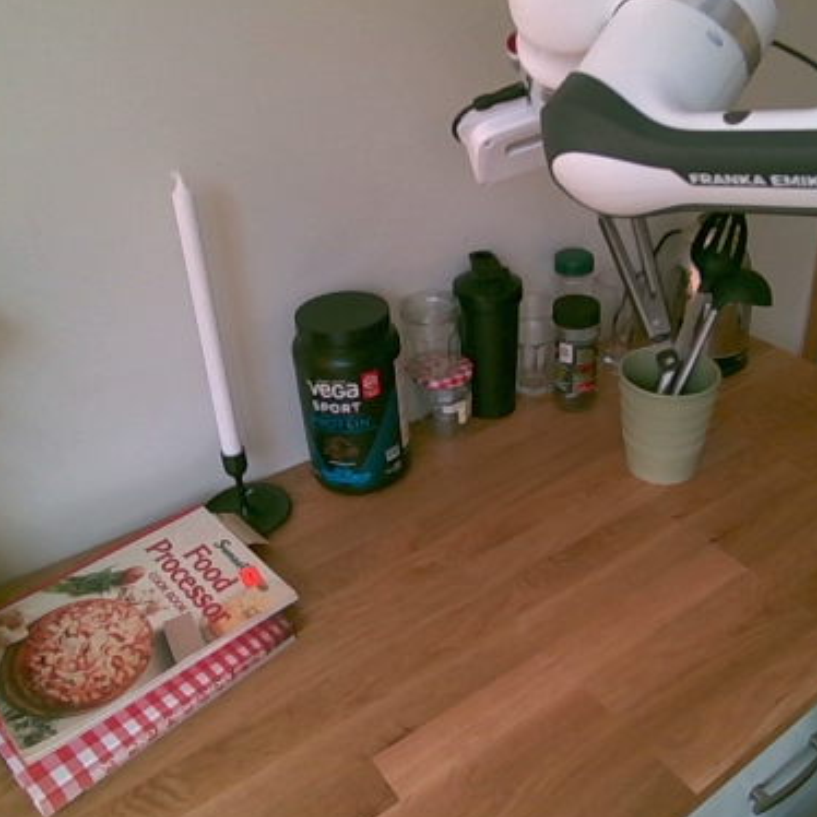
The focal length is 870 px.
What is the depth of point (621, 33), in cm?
52.9
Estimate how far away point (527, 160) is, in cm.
73.8
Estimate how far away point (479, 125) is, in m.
0.689
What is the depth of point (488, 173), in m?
0.740
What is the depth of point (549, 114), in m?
0.533
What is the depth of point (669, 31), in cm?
51.7
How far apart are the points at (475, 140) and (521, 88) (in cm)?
5.5
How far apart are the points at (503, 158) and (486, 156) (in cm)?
1.8
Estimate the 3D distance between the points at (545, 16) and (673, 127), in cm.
13.5
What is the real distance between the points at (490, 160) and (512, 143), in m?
0.024
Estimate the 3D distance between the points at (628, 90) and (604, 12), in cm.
8.3
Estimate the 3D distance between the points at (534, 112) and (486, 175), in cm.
7.9
